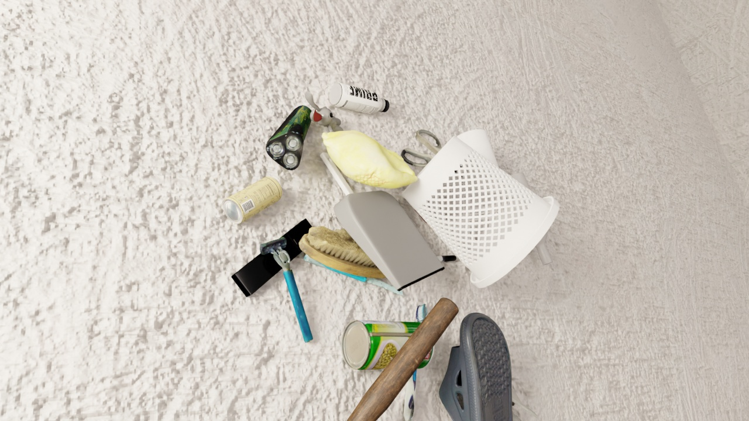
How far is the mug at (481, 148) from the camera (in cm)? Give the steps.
Edges: (457, 135), (499, 167)
Actual size across the view ≈ 10.7 cm
Size in pixels = √((499 − 457)² + (167 − 135)²) = 53 px
Focal length ≈ 540 px
Depth = focal length × actual size / size in pixels = 540 × 10.7 / 53 = 109.0 cm
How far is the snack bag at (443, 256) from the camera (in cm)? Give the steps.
Edges: (418, 214), (459, 261)
Actual size across the view ≈ 11.5 cm
Size in pixels = √((459 − 418)² + (261 − 214)²) = 62 px
Depth = focal length × actual size / size in pixels = 540 × 11.5 / 62 = 100.2 cm
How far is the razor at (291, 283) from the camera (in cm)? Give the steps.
Edges: (277, 238), (306, 342)
Actual size across the view ≈ 14.3 cm
Size in pixels = √((306 − 277)² + (342 − 238)²) = 108 px
Depth = focal length × actual size / size in pixels = 540 × 14.3 / 108 = 71.5 cm
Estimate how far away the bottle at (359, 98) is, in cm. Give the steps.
Edges: (328, 92), (389, 106)
Actual size across the view ≈ 11.2 cm
Size in pixels = √((389 − 328)² + (106 − 92)²) = 63 px
Depth = focal length × actual size / size in pixels = 540 × 11.2 / 63 = 96.0 cm
